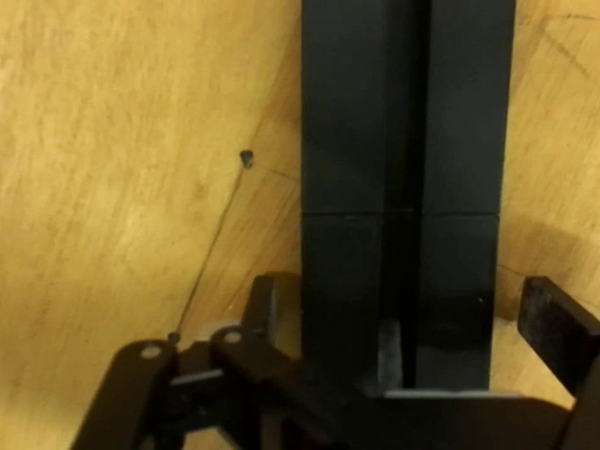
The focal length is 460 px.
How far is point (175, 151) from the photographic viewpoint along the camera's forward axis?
153 mm

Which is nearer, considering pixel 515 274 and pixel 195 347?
pixel 195 347

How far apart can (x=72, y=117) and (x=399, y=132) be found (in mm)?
105

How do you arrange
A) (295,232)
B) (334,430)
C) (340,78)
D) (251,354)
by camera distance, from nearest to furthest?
1. (334,430)
2. (251,354)
3. (340,78)
4. (295,232)

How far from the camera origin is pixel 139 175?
15.3 centimetres

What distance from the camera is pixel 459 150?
0.141m

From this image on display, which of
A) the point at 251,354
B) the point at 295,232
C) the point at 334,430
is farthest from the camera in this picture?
the point at 295,232

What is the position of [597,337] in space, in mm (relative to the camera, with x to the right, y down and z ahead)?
(78, 30, 118)

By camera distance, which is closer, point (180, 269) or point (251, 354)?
point (251, 354)

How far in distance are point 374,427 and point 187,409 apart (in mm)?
55

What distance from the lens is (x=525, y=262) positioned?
0.162 m

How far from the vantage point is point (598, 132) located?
0.512ft

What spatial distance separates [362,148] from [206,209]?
0.184ft

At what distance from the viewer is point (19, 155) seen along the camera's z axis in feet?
0.496

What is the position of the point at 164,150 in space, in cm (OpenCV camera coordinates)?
(-4.5, -2.4, 15.2)

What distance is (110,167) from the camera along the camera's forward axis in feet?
0.501

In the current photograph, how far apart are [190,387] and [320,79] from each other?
9.2 centimetres

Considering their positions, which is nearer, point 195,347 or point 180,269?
point 195,347

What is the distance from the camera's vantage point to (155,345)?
108 millimetres

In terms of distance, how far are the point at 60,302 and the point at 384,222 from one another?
11.3 centimetres

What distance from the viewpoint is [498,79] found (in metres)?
0.137

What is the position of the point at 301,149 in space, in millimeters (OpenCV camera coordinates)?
(1, -25, 154)

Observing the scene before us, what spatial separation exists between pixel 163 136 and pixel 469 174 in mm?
99
